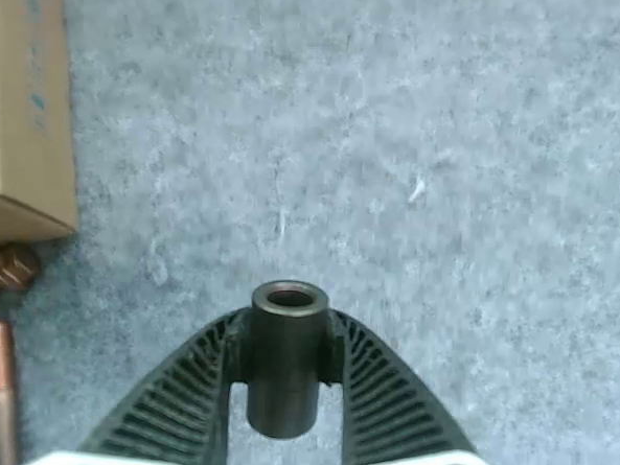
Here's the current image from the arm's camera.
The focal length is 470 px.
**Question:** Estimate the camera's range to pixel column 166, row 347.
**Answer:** 19.0 cm

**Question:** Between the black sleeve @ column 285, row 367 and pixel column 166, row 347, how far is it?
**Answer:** 9.5 cm

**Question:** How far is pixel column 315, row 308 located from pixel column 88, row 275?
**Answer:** 12.7 cm

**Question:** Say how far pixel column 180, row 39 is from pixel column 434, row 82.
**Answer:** 11.8 cm

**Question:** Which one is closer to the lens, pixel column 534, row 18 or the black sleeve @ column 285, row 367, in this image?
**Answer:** The black sleeve @ column 285, row 367

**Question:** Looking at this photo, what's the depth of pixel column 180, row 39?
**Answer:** 22.0 cm

